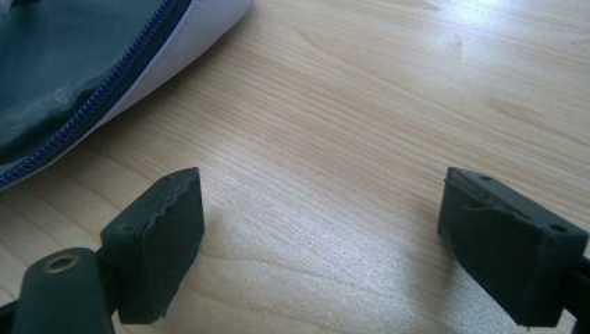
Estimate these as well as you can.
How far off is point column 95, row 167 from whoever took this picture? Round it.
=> 11 cm
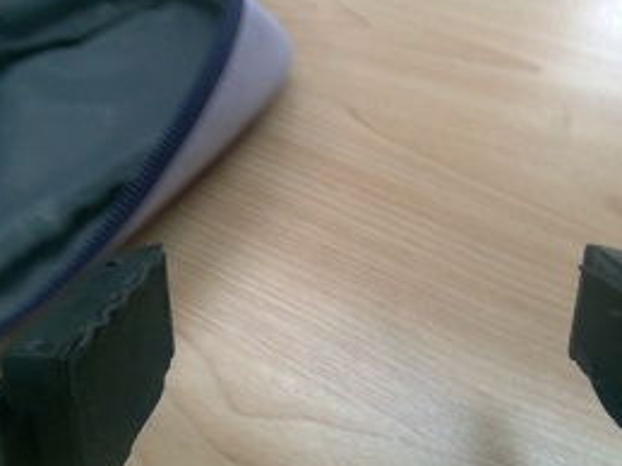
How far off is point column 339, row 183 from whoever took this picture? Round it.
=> 17 cm
